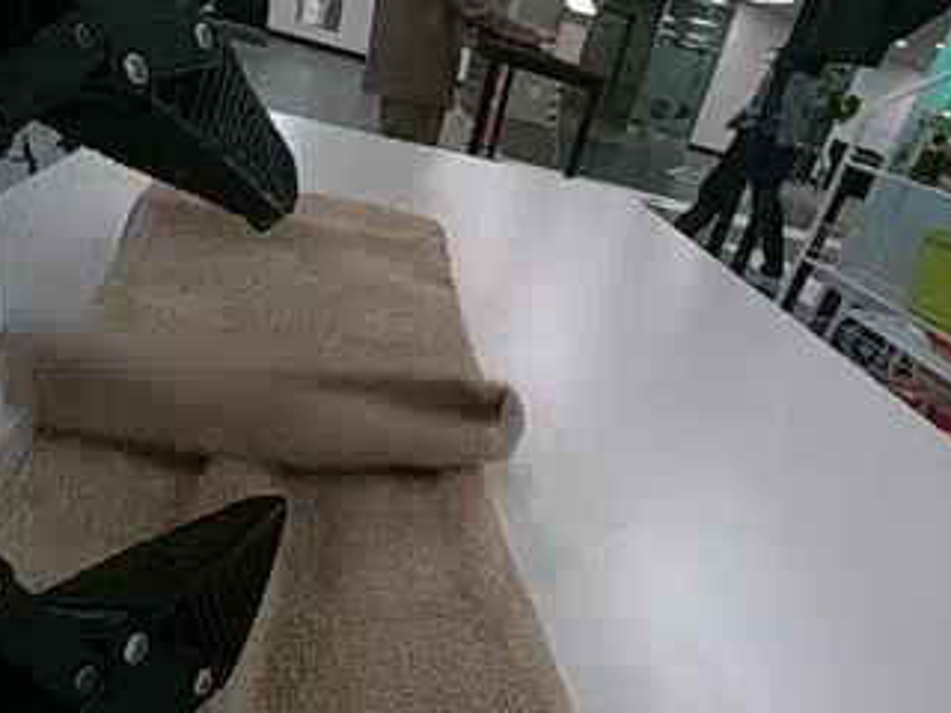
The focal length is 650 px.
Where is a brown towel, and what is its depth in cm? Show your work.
Pixel: (381, 568)
Edge pixels: (31, 450), (503, 450)
Apparent size = 503 − 31 = 472 px
True size ≈ 14.7 cm
Distance from the camera = focal length × true size ÷ apparent size = 650 × 14.7 ÷ 472 = 20.2 cm
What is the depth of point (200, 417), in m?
0.205
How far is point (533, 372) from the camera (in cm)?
34.7
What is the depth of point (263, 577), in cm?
16.3
